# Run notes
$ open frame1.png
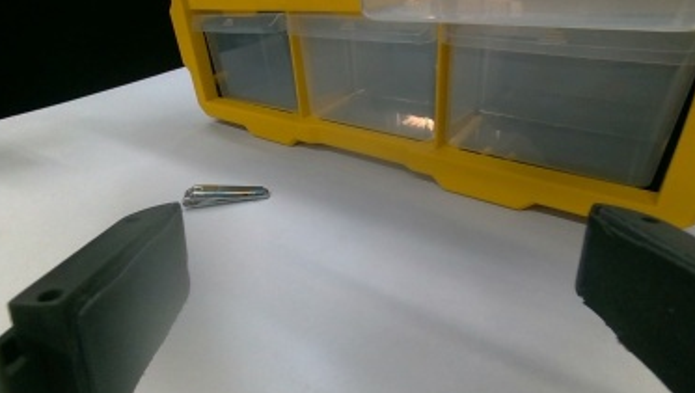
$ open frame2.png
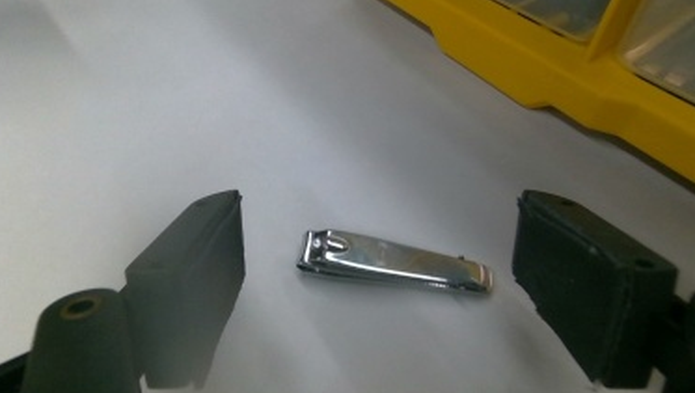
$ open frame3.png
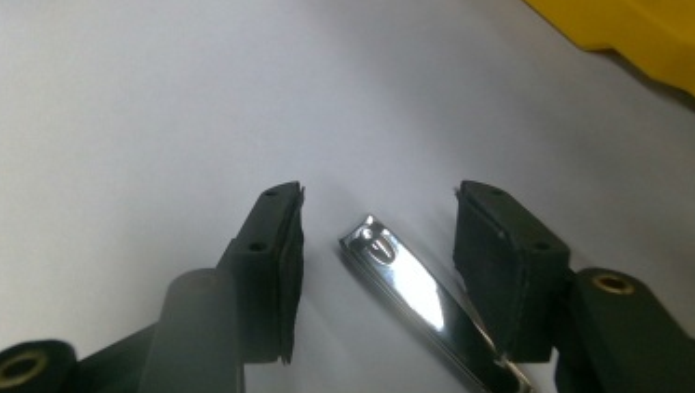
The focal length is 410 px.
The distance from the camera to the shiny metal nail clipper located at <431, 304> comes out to four inches.
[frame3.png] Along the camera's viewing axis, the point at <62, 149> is five inches out.
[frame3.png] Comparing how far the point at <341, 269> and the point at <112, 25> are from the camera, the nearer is the point at <341, 269>.
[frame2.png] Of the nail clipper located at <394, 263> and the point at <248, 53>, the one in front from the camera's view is the nail clipper located at <394, 263>.
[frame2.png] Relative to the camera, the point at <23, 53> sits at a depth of eight inches.
